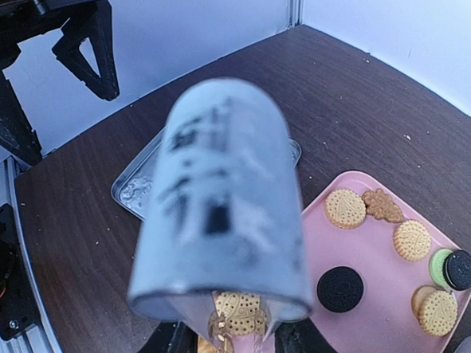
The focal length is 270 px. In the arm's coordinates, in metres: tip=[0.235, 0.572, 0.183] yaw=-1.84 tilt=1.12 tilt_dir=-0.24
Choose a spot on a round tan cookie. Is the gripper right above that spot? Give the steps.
Round tan cookie: at (345, 208)
Where the gripper would land: (249, 333)
Error right in the picture: about 0.112 m
Error up in the picture: about 0.120 m
Picture right, in the arm's axes = (cos(yaw), sin(yaw)) = (cos(-1.84), sin(-1.84)) = (-0.266, -0.964)
Picture up, in the arm's axes = (-sin(yaw), cos(yaw)) = (0.964, -0.266)
Move = error right * picture right + error up * picture up = 0.112 * (-0.266, -0.964) + 0.120 * (0.964, -0.266) = (0.086, -0.140) m
Target = tip + move = (0.235, 0.572) + (0.086, -0.140) = (0.321, 0.432) m
Distance to move = sqrt(0.086^2 + (-0.140)^2) = 0.164 m
Lined up (within 0.02 m)? 0.164 >= 0.02, so no
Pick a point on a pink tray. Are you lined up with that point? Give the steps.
Pink tray: at (382, 325)
Where the gripper would land: (249, 333)
Error right in the picture: about 0.132 m
Error up in the picture: about -0.010 m (as if seen from straight overhead; perspective puts the point's pixel above the landing spot)
Picture right, in the arm's axes = (cos(yaw), sin(yaw)) = (cos(-1.84), sin(-1.84)) = (-0.266, -0.964)
Picture up, in the arm's axes = (-sin(yaw), cos(yaw)) = (0.964, -0.266)
Move = error right * picture right + error up * picture up = 0.132 * (-0.266, -0.964) + (-0.010) * (0.964, -0.266) = (-0.045, -0.125) m
Target = tip + move = (0.235, 0.572) + (-0.045, -0.125) = (0.190, 0.447) m
Distance to move = sqrt((-0.045)^2 + (-0.125)^2) = 0.133 m
Lined up (within 0.02 m)? 0.133 >= 0.02, so no
